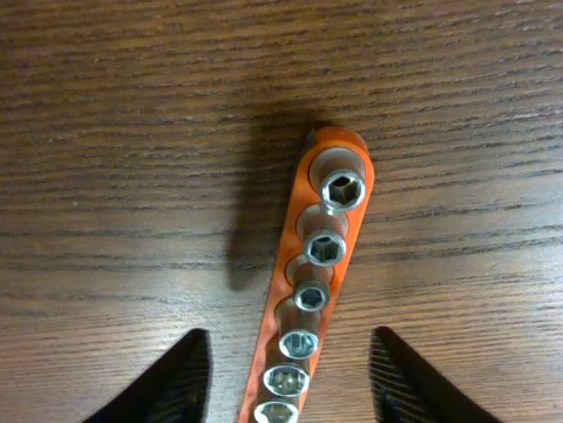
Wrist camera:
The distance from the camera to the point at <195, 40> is 7.9 centimeters.
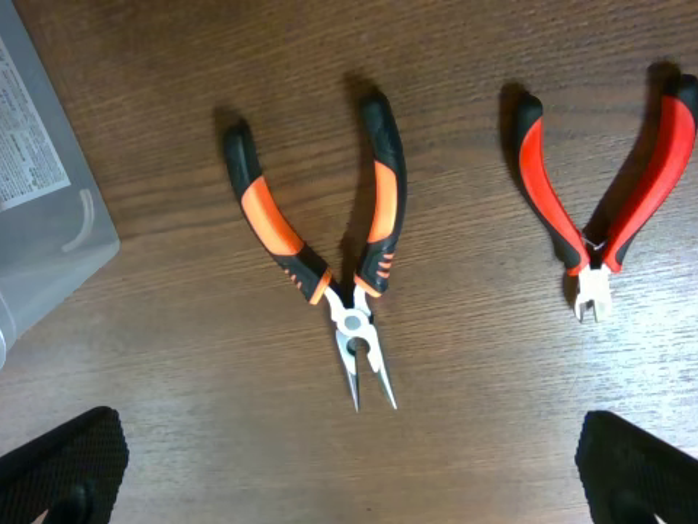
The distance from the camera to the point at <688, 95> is 17.9 centimeters.
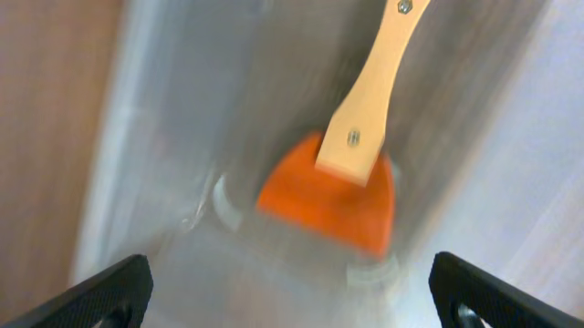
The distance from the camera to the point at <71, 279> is 29.1 centimeters.
